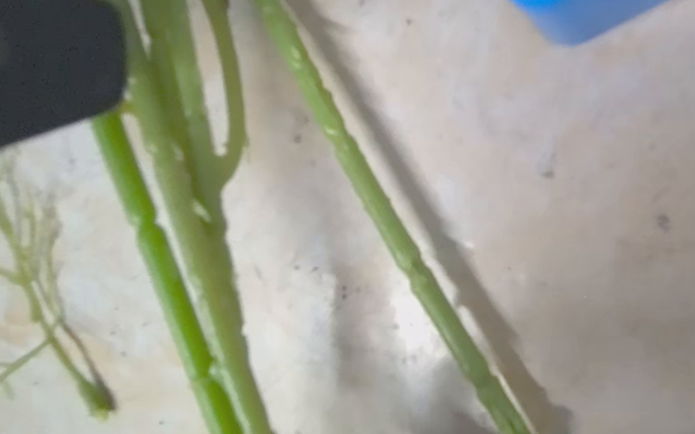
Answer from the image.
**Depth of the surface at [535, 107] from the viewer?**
8.5 centimetres

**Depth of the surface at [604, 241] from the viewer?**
8.3 centimetres

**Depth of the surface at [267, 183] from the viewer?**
12.4 centimetres

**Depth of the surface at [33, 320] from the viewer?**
18.0 centimetres

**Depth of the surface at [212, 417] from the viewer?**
11.7 centimetres

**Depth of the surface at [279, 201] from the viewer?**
12.3 centimetres

